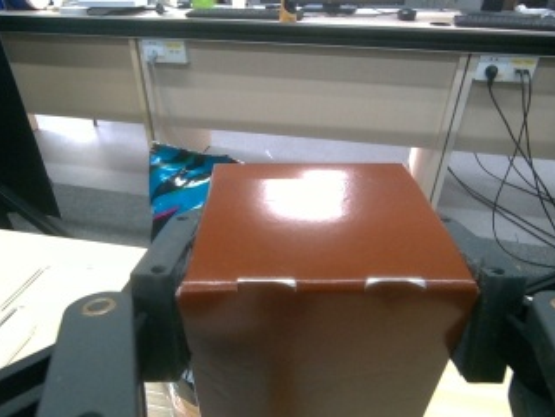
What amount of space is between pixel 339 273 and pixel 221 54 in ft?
4.797

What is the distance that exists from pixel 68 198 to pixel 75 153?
0.509 meters

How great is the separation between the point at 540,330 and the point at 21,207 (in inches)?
59.85

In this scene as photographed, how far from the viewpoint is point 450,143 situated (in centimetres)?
139.5

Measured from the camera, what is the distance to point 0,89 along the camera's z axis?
3.611ft

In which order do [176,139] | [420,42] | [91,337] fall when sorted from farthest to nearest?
[176,139] > [420,42] > [91,337]

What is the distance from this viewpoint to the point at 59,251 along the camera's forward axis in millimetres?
433

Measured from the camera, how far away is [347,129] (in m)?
1.460

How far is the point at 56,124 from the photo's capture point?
2.455 meters

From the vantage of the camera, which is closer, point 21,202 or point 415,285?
point 415,285

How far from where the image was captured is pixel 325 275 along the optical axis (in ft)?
0.230

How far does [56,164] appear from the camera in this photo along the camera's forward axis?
6.559 feet

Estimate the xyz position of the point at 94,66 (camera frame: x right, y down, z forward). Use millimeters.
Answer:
(-728, -562, 1486)

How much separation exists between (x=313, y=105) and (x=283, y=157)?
685mm

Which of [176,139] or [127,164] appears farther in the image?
[127,164]

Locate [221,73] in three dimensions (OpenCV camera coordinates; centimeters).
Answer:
(-21.5, -51.2, 143.4)

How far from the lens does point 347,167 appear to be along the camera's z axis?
112 mm

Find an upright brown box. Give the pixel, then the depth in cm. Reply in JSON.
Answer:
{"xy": [323, 261], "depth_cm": 7.3}
